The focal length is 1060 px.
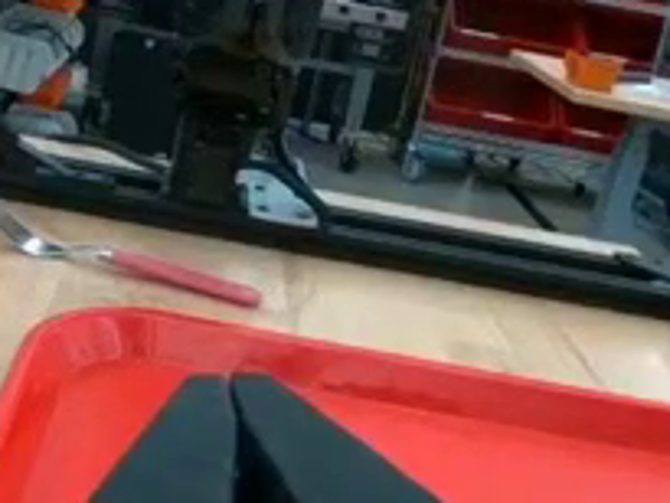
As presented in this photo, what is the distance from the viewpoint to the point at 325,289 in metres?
0.69

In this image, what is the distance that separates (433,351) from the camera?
2.096ft

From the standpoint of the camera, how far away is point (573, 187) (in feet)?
14.35

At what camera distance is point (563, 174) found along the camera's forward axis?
4289 mm

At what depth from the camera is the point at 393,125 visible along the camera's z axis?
4.37 meters

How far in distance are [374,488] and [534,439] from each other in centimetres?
48.6

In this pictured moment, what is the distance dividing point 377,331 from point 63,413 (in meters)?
0.24

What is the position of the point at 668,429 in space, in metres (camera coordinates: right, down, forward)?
(0.162, 0.089, 0.572)

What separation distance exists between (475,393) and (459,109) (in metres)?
3.72

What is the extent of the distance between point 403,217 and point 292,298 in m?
0.19

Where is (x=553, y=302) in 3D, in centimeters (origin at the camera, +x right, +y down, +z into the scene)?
(14.6, 3.5, 77.8)

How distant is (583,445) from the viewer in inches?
21.94

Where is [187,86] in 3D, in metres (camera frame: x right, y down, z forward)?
(-0.101, -0.112, 0.716)

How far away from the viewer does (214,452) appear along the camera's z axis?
0.278 ft

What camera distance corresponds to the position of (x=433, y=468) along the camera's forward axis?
1.626 feet

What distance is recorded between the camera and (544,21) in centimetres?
421.2
